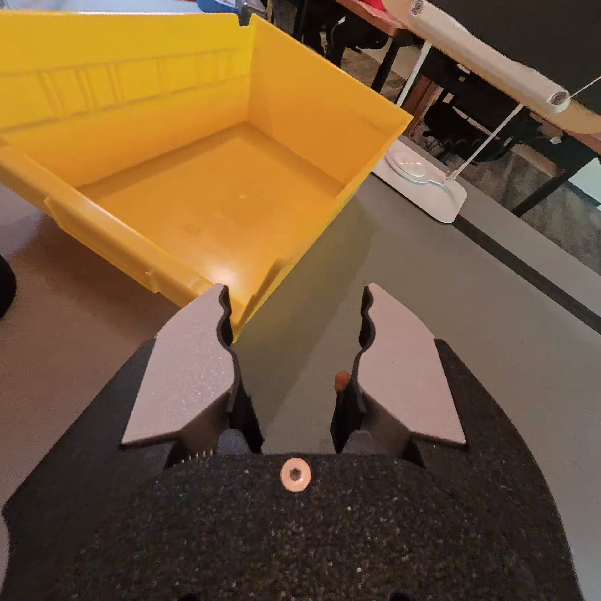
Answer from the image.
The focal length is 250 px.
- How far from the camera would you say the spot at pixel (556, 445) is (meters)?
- Somewhere near 0.237 meters.
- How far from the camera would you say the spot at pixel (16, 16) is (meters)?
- Somewhere near 0.140 meters.
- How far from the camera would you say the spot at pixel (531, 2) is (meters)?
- Somewhere near 0.261 meters.
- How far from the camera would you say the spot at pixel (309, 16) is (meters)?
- Somewhere near 1.436 meters.
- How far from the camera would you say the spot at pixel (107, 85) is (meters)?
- Somewhere near 0.193 meters.
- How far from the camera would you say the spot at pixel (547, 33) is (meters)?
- Somewhere near 0.264 meters.
